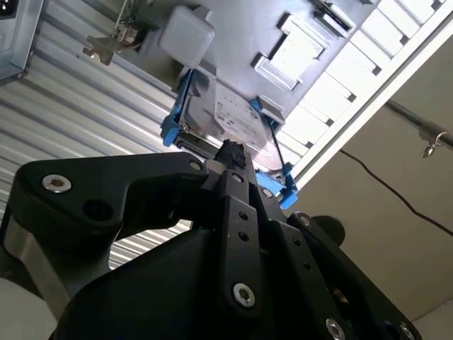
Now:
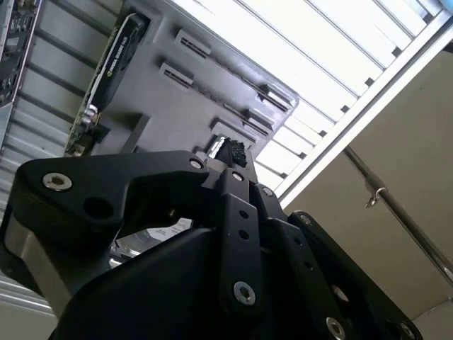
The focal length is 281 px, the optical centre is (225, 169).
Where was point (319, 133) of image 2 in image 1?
[399, 41]
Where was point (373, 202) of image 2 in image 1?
[430, 151]
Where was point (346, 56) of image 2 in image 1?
out of view
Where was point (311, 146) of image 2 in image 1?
[387, 58]
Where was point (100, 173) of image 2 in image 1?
on the gripper
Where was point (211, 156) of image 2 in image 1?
[276, 63]
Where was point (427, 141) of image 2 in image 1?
[451, 120]
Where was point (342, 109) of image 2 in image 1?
[431, 6]
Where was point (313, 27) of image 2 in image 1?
out of view
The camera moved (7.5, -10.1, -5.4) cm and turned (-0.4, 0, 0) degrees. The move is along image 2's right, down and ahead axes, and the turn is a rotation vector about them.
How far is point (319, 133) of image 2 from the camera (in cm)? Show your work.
In image 1: (399, 41)
Lens distortion: small
Without the rotation = (399, 41) rotated by (0.4, 0, 0) degrees = (400, 39)
Shift in y = 39 - 133 = -94 px
Pixels from centre = 39 - 169 = -130 px
Depth = (focal length · move down - pixels from centre · move ahead) / shift = (281 · (-10.1) - (-130) · (-5.4)) / (-94) = (-2838.1 - 702) / (-94) = -3540.1 / (-94) = 37.7 cm
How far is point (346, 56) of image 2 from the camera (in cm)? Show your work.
In image 1: out of view, so can't triangulate
Depth ≈ 31.6 cm
